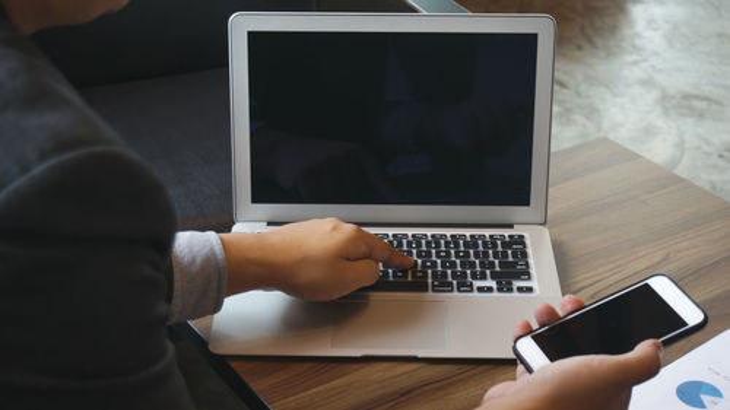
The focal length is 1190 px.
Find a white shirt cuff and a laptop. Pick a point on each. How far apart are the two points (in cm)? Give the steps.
White shirt cuff: pixel (197, 275), depth ≈ 101.7 cm
Laptop: pixel (396, 174), depth ≈ 115.6 cm
Offset across the image ≈ 19.6 cm
Depth offset = 115.6 − 101.7 = 13.9 cm
Total distance = √(offset across the image² + depth offset²) = √(19.6² + 13.9²) = 24.0 cm
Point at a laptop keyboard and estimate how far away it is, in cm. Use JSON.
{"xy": [459, 264], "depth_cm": 110.4}
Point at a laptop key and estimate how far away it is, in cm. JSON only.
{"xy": [397, 286], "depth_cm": 108.0}
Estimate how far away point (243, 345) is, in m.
1.031
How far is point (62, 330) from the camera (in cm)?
70.0
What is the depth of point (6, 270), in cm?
68.1
